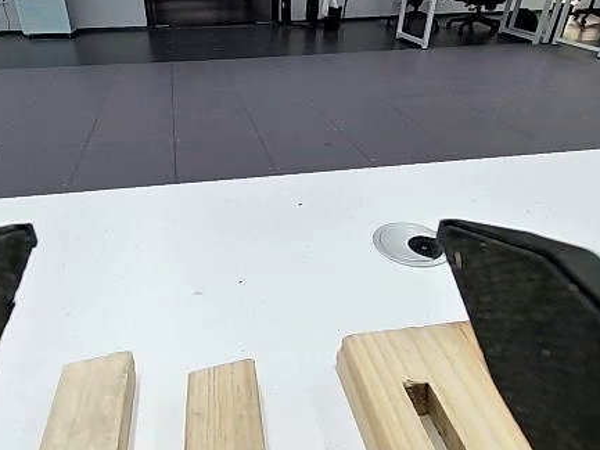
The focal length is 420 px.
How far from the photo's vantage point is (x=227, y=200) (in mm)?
432

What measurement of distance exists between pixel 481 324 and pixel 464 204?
1.272 feet

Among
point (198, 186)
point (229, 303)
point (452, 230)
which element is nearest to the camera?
point (452, 230)

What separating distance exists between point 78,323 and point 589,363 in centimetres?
29.6

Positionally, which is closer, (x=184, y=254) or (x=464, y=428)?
(x=464, y=428)

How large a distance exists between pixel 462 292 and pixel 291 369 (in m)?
0.182

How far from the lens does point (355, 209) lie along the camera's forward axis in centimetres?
42.8

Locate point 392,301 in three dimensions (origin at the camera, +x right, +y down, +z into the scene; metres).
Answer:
(0.068, 0.057, 0.318)

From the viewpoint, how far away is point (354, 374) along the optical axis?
228mm

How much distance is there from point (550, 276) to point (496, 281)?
13 mm

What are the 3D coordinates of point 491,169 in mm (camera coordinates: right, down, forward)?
(227, -66, 522)

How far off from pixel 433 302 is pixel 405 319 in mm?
31

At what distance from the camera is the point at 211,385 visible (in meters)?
0.221

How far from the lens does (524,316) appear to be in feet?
0.240

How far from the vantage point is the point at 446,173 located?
1.658 ft

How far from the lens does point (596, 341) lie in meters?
0.059

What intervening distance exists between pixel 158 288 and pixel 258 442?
0.159 m

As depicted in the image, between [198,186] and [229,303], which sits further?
[198,186]

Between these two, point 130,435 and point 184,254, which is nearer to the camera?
point 130,435

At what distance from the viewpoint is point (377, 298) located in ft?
1.050

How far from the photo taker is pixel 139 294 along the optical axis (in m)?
0.308

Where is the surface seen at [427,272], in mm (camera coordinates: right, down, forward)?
(103, 38, 350)

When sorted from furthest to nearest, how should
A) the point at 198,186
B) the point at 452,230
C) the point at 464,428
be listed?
1. the point at 198,186
2. the point at 464,428
3. the point at 452,230
